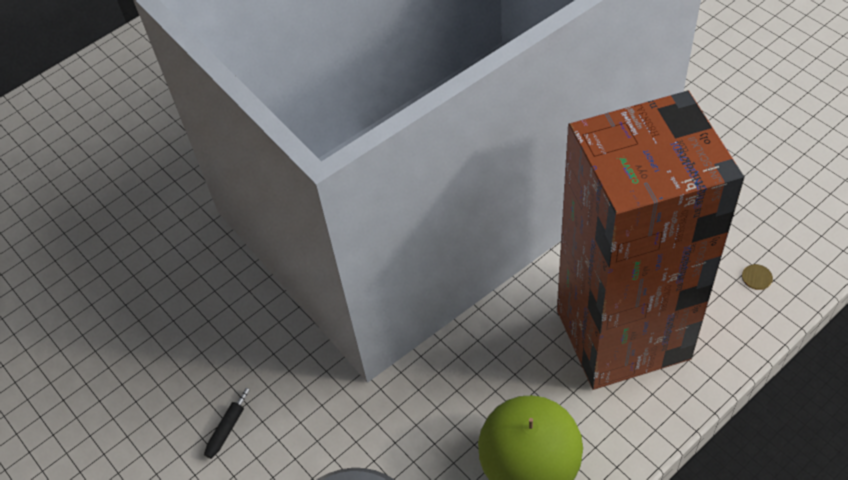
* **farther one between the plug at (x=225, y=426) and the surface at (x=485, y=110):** the plug at (x=225, y=426)
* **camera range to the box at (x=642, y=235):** 21.4 inches
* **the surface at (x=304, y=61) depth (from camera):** 29.0 inches
